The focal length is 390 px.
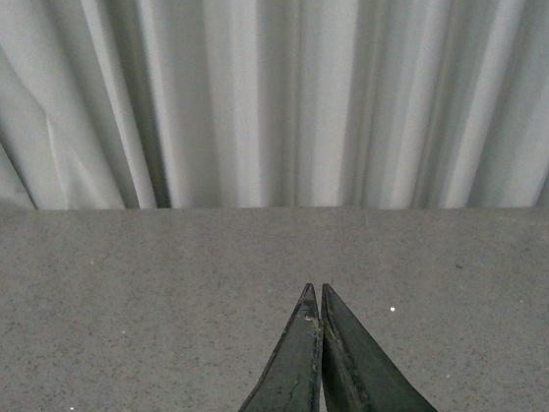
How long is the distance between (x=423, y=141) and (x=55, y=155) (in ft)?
1.917

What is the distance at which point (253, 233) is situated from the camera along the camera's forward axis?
1.980 feet

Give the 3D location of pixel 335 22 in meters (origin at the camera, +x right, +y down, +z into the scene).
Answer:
(0.084, -0.251, 0.531)

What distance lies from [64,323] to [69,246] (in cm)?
15.9

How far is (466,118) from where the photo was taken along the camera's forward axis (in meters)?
0.605

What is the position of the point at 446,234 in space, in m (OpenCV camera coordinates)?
(0.264, 0.044, 0.601)

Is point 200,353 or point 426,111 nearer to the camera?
point 200,353

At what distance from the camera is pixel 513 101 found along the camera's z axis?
0.618 metres

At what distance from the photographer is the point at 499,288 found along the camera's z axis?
495mm

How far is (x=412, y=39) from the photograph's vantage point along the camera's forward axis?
1.804 feet

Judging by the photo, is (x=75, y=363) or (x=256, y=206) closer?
(x=75, y=363)

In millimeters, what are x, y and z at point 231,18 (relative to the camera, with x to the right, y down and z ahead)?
(-60, -262, 544)

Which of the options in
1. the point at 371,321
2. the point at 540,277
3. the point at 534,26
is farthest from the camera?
the point at 534,26

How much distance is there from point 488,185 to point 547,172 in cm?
9.2

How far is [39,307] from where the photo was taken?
0.471 m

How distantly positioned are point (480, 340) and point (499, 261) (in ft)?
0.537

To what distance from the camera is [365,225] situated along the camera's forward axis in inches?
24.43

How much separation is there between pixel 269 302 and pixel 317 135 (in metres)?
0.292

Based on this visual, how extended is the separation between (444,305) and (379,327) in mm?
94

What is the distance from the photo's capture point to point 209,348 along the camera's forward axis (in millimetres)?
418

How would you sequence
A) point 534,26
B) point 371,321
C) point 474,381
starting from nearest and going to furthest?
1. point 474,381
2. point 371,321
3. point 534,26

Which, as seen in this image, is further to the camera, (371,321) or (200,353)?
(371,321)

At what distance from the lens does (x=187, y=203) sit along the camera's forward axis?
0.692 meters
